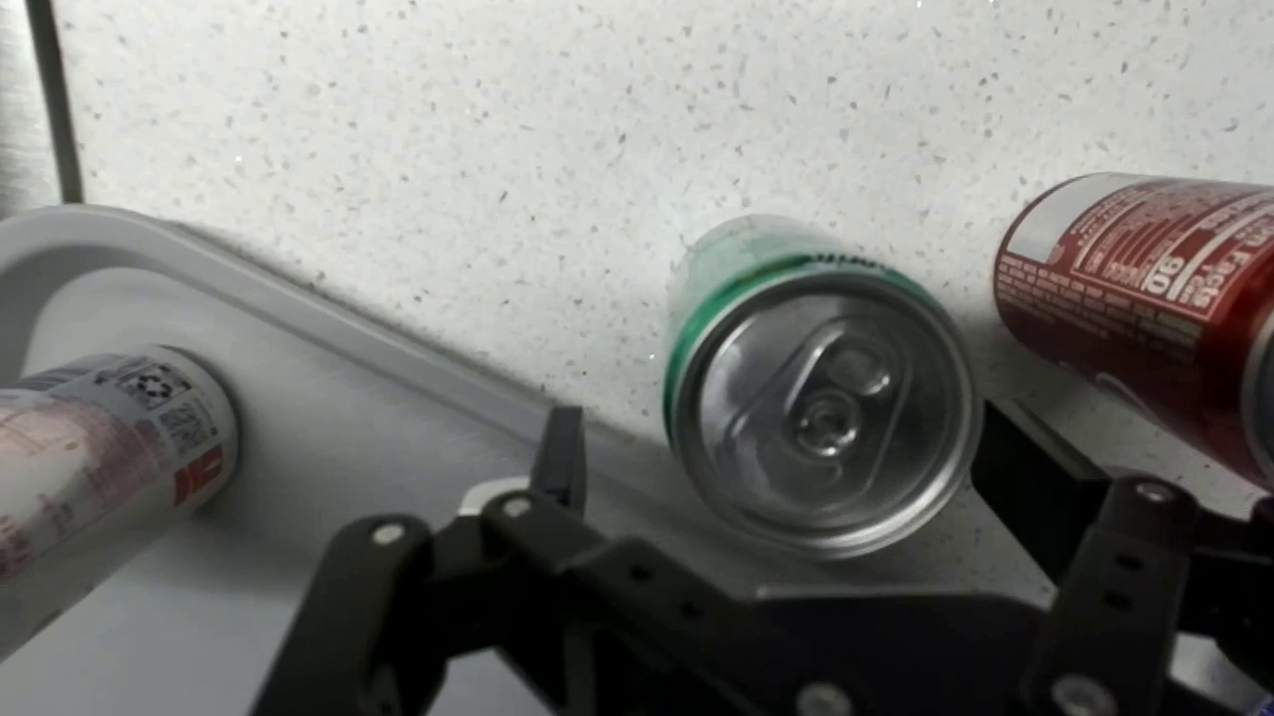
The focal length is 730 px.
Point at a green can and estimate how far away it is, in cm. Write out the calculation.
Pixel: (824, 404)
Endpoints: (769, 541), (857, 257)
Span in the image = √((857 - 769)² + (541 - 257)²) = 297 px
Real span ≈ 5.4 cm
Depth = focal length · real span / span in the image = 730 · 5.4 / 297 = 13.3 cm
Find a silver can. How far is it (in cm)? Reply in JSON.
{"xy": [116, 421], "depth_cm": 19.0}
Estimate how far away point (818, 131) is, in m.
0.212
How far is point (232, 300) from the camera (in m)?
0.220
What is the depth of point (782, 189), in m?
0.218
